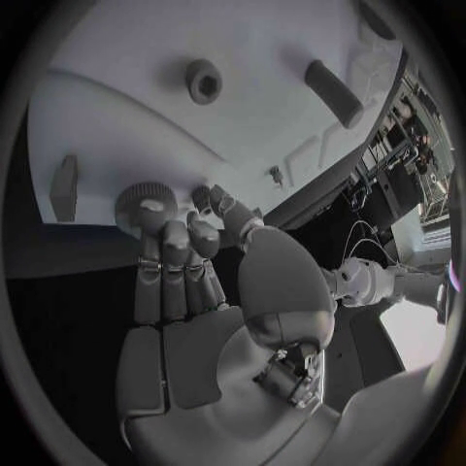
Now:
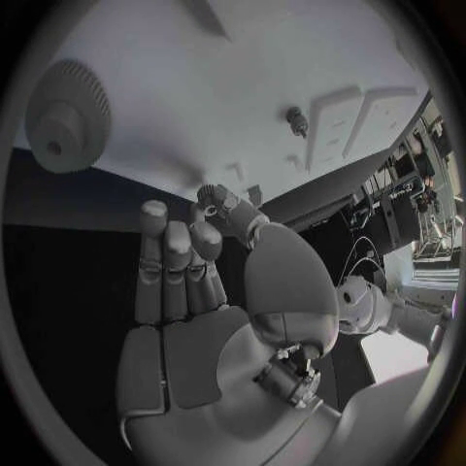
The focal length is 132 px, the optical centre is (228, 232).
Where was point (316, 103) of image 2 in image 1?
[285, 159]
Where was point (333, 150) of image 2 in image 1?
[308, 171]
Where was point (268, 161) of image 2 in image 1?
[261, 195]
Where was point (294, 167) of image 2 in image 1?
[280, 190]
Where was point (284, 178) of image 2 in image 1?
[275, 198]
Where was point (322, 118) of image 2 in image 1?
[292, 164]
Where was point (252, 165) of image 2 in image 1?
[251, 201]
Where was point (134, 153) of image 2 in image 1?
[180, 217]
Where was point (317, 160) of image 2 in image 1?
[298, 180]
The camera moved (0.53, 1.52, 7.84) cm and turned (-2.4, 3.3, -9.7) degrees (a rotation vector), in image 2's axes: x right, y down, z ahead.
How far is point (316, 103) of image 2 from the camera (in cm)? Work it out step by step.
Match in image 1: (285, 159)
Lens distortion: too large to triangulate
Depth by eye ≈ 7.2 cm
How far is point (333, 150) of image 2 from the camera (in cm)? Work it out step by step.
Match in image 1: (308, 171)
Lens distortion: too large to triangulate
Depth by eye ≈ 13.3 cm
